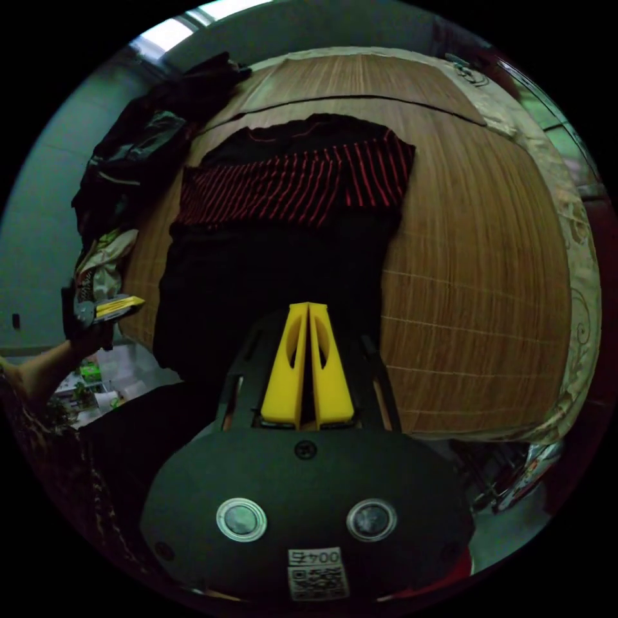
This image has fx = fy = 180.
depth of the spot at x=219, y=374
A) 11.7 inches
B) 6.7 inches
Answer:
A)
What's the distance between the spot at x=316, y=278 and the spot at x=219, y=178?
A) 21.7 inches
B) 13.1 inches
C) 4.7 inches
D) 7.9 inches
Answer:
B)
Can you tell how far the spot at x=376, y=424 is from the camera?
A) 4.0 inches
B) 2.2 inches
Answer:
B)
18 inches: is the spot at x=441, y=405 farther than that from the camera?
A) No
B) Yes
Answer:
A)
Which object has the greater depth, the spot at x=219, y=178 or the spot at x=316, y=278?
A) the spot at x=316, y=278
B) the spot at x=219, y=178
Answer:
B)
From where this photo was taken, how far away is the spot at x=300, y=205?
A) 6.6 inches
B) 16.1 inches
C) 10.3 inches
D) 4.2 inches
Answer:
C)
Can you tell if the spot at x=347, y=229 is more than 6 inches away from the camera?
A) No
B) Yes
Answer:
B)
